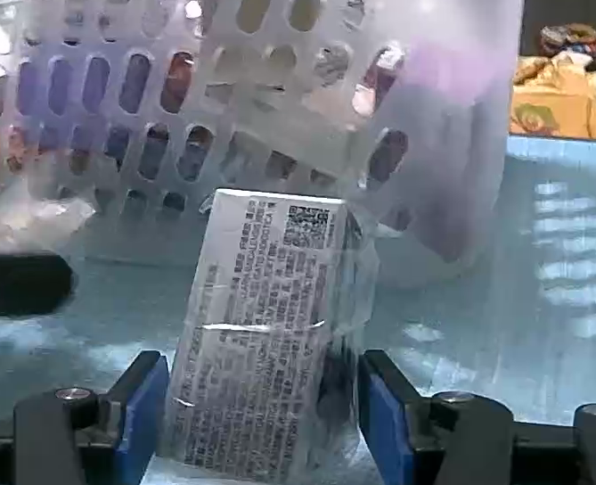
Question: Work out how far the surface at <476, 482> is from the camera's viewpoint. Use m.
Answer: 0.075 m.

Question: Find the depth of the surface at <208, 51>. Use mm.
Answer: 199 mm.

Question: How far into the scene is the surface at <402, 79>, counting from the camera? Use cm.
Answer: 19.1 cm.

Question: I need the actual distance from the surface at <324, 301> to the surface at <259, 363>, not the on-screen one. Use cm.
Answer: 1.7 cm.

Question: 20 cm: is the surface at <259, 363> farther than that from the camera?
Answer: No.

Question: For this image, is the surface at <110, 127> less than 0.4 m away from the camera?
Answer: Yes.

